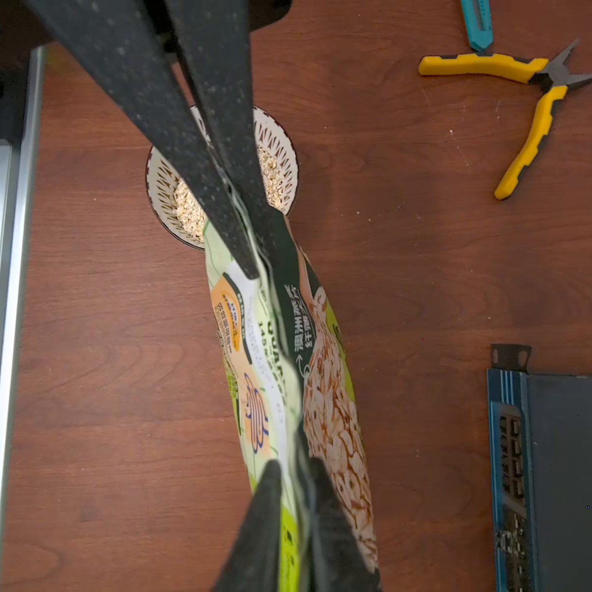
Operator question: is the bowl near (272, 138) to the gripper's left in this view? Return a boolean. True
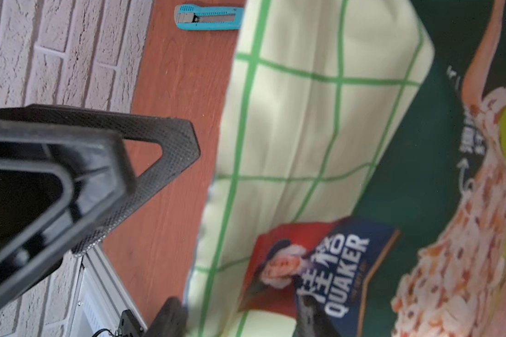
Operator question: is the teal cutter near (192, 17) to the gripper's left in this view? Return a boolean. True
